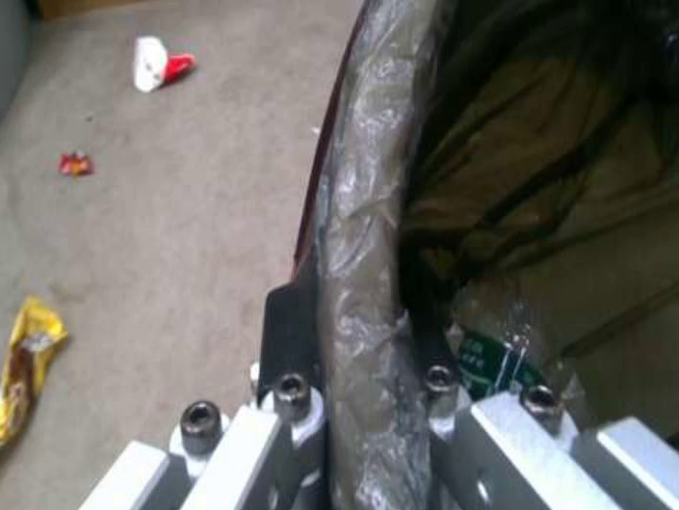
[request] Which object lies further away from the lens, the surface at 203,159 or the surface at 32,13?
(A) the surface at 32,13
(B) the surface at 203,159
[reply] (A) the surface at 32,13
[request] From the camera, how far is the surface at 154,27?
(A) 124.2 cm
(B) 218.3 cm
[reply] (A) 124.2 cm
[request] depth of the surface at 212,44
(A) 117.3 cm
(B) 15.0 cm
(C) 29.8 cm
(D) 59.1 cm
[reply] (A) 117.3 cm
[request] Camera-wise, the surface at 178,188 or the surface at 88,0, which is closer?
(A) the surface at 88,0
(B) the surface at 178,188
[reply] (B) the surface at 178,188
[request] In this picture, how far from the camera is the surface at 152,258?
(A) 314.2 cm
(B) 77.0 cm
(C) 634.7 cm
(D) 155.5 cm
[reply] (B) 77.0 cm
